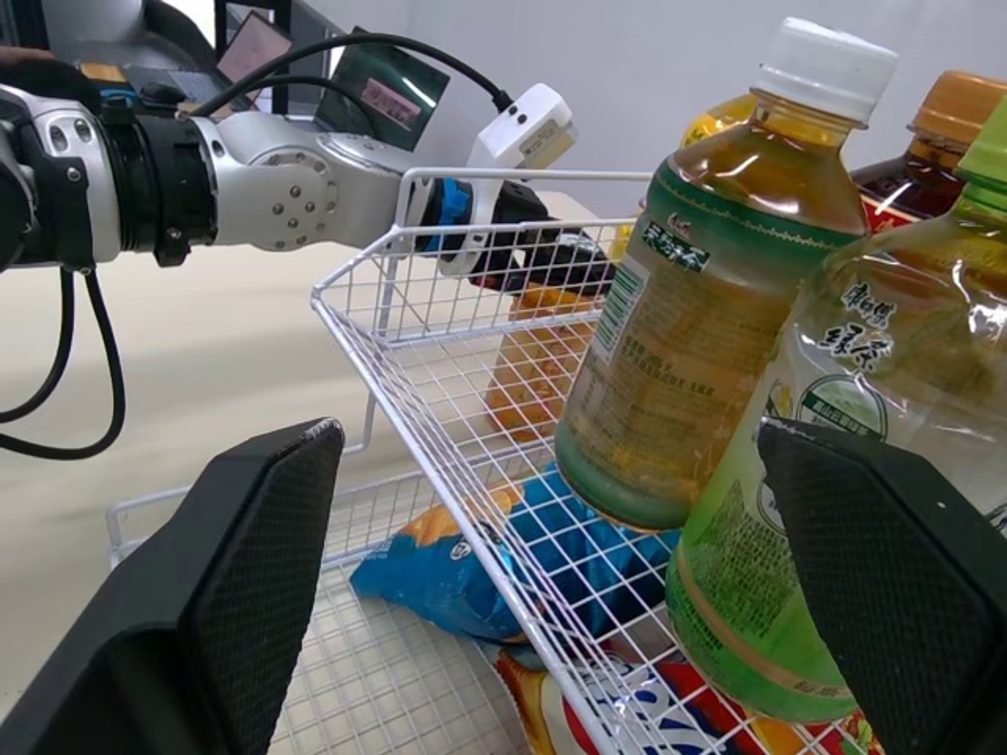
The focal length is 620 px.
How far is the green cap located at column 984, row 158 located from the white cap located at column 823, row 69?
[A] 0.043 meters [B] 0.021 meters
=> [A]
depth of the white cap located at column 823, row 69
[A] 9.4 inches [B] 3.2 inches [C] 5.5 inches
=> [C]
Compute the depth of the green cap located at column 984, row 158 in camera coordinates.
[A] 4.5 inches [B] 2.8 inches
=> [A]
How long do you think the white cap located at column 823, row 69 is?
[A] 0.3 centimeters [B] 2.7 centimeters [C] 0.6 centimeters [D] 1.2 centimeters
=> [B]
